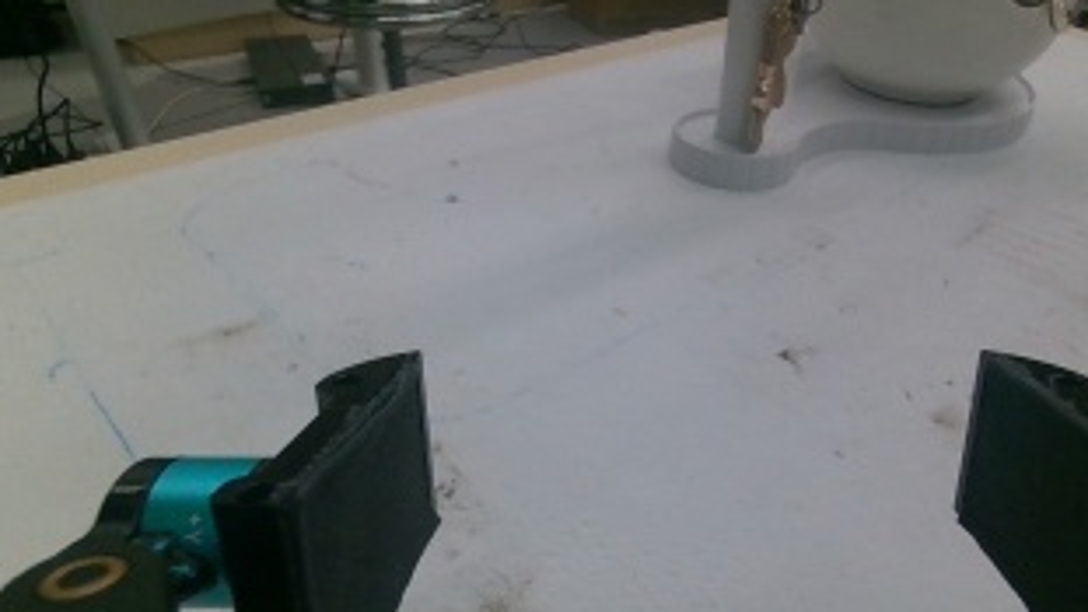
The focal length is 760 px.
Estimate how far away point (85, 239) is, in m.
0.27
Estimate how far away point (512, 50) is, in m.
2.30
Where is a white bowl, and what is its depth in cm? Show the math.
Location: (925, 33)
Opposite edges: (816, 38), (1054, 38)
Span in the image = 1054 - 816 = 238 px
Physical span ≈ 11.3 cm
Depth = focal length · physical span / span in the image = 760 · 11.3 / 238 = 36.1 cm
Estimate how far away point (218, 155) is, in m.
0.33
